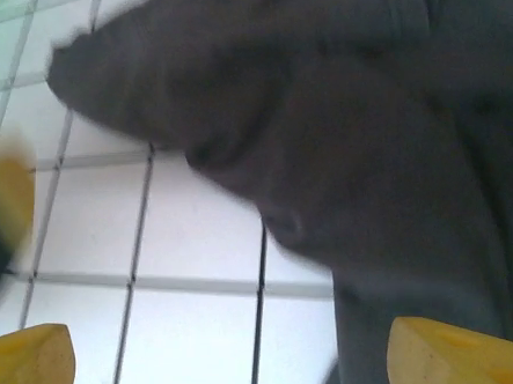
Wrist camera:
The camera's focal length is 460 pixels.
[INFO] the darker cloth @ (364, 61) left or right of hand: right
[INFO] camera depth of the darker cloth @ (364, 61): 290 mm
